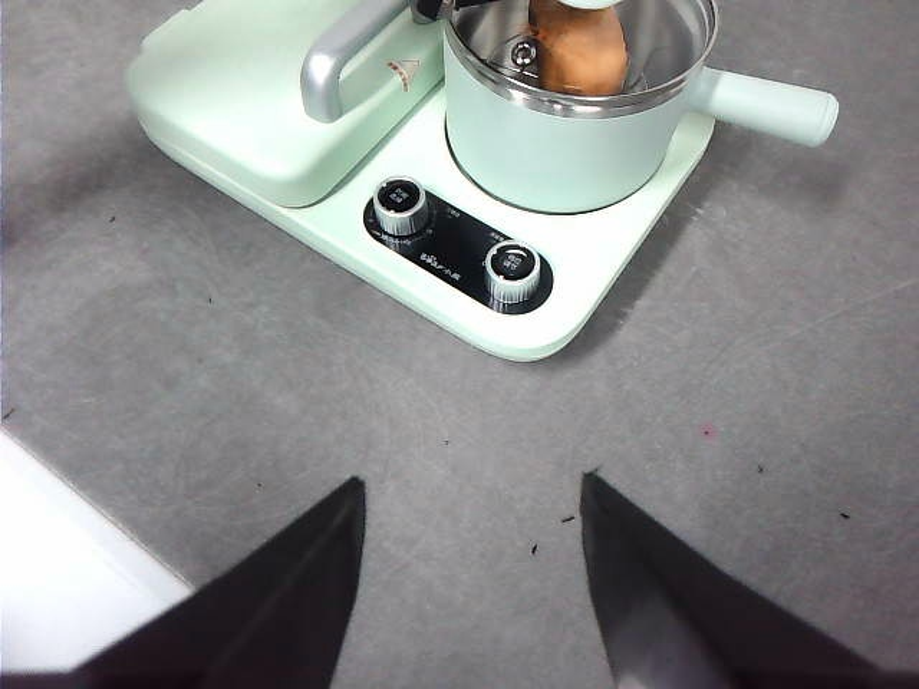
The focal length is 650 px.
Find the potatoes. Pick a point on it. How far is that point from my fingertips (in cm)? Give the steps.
Where the fingertips would meet: at (476, 497), depth ≈ 12.3 cm
Potatoes: at (579, 48), depth ≈ 36.8 cm
Forward = object depth − fingertip depth = 36.8 − 12.3 = 24.5 cm
Right of the fingertips ≈ 6.0 cm
Down from the fingertips ≈ -19.6 cm
Total distance = √(forward² + right² + down²) = √(24.5² + 6.0² + (-19.6)²) = 31.9 cm
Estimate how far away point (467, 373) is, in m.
0.431
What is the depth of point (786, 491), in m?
0.395
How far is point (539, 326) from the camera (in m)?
0.385
